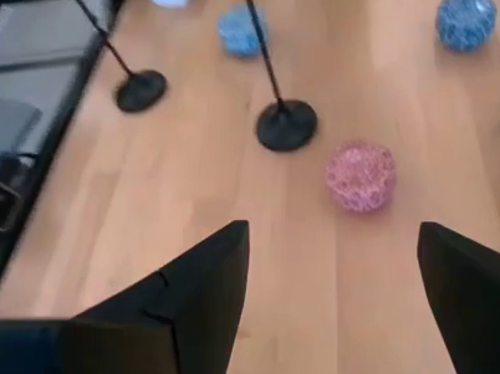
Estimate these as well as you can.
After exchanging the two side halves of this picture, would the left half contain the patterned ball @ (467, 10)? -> Yes.
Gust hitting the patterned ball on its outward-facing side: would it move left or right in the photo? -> Left.
